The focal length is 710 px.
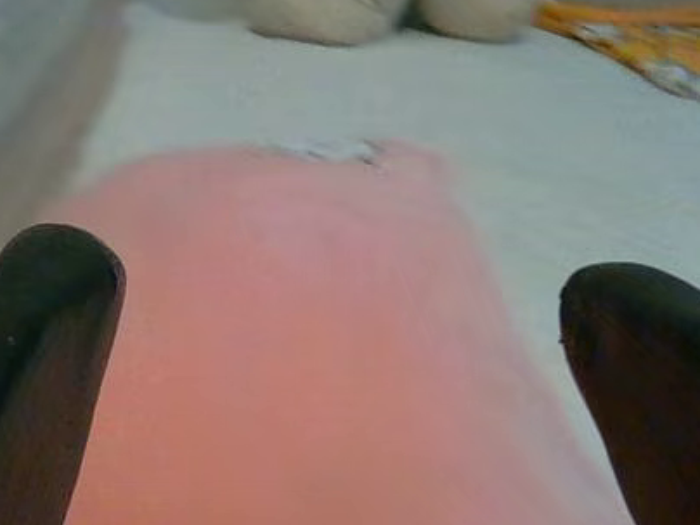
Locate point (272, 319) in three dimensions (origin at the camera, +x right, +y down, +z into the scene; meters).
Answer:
(-0.027, 0.020, 0.246)

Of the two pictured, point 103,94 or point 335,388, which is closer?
point 335,388

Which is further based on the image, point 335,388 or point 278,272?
point 278,272

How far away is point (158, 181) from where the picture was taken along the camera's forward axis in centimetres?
32.9

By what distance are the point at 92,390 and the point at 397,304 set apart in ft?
0.580

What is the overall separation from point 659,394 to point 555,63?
1.054 m

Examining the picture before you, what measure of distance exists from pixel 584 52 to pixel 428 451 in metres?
1.046

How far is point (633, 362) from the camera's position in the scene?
0.306 ft

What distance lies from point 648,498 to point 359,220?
22.5 cm

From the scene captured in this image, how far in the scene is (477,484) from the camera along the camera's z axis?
20.0 centimetres

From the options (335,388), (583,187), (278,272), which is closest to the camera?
(335,388)

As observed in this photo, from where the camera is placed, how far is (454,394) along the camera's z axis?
23.0 centimetres

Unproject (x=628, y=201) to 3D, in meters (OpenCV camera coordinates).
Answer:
(0.255, -0.057, 0.676)

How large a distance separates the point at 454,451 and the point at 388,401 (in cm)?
2.5

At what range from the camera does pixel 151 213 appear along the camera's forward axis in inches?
11.77

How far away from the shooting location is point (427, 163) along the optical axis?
0.385 m

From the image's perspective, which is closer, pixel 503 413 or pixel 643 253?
pixel 503 413

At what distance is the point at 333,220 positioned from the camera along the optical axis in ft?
0.995

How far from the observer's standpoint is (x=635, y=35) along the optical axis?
1.220 m

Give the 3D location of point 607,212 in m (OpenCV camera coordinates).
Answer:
(0.228, -0.046, 0.653)

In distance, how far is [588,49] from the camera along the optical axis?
3.755ft

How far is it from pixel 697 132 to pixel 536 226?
1.230ft

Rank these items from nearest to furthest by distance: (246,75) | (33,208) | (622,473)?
(622,473) → (33,208) → (246,75)
